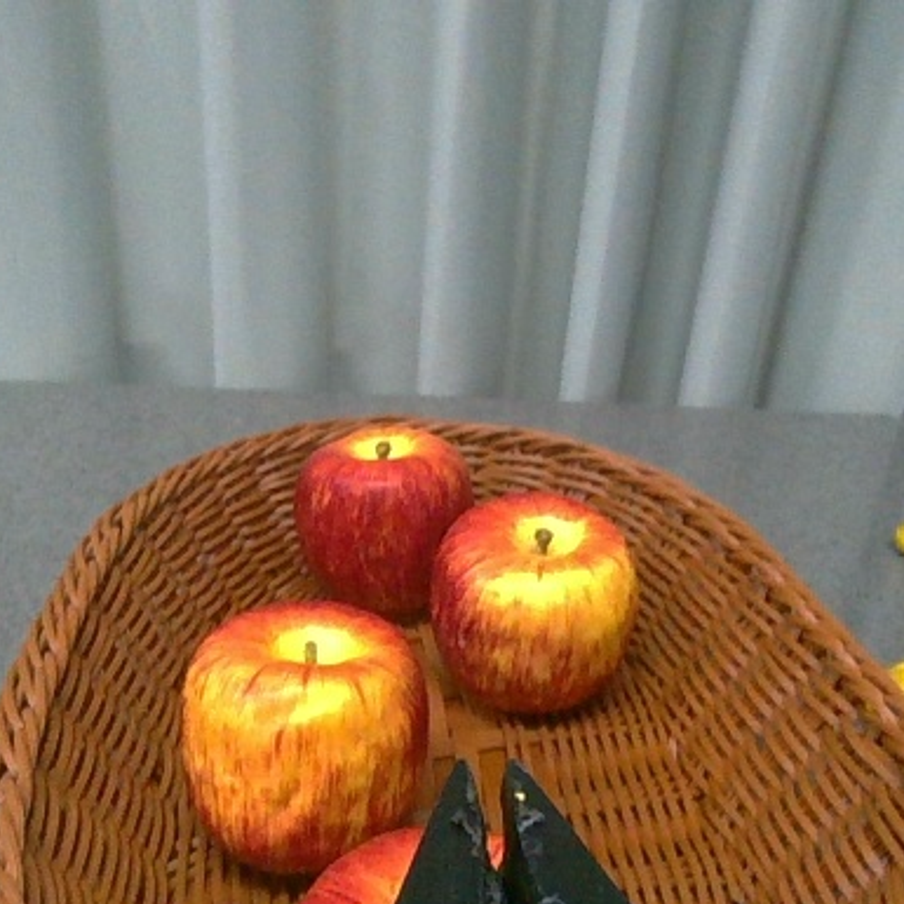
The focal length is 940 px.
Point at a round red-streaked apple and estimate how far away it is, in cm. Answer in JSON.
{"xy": [536, 576], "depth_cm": 29.8}
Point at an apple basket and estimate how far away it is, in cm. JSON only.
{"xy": [801, 839], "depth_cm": 25.6}
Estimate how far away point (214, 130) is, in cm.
56.2
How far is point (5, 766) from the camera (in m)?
0.229
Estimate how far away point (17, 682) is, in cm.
25.6
